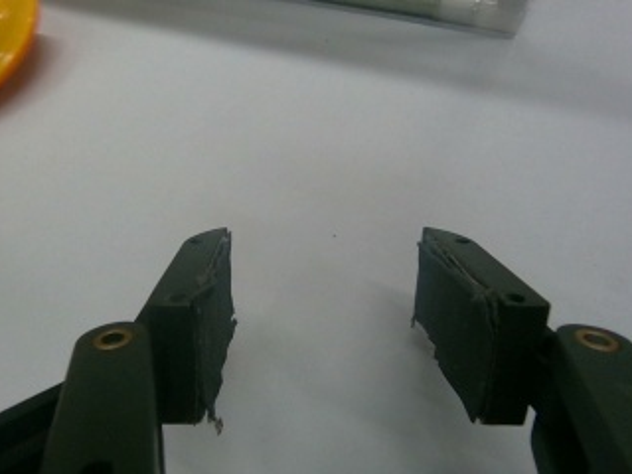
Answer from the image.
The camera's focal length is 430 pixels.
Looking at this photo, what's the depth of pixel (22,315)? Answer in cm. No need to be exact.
I'd estimate 13 cm.

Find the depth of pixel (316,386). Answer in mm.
I'd estimate 111 mm.

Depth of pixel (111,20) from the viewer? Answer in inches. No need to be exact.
About 9 in.

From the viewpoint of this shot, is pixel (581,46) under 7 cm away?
No.

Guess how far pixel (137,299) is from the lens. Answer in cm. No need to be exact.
Estimated at 13 cm.

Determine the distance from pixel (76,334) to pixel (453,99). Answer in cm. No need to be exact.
Close to 15 cm.

